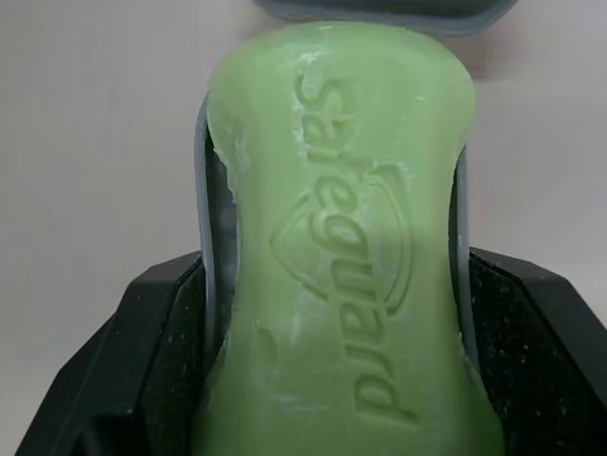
What's the z-distance of the spot at pixel (458,317) from the camera in centimeters? Just the number. Answer: 8.3
camera to the spot at pixel (240,126) distance pls
In centimeters, please. Just the number. Answer: 8.0
Quick one: depth of the embossed soap at (346,268) in centimeters? Just the number. Answer: 7.2
The spot at pixel (336,157) is how far from the camera in centimeters? Just the number. Answer: 7.5
How far is the spot at pixel (145,296) from the embossed soap at (346,268) in centimeters? Just the number. Answer: 3.0
depth of the spot at pixel (404,120)
In centimeters, please. Just the number. Answer: 7.7
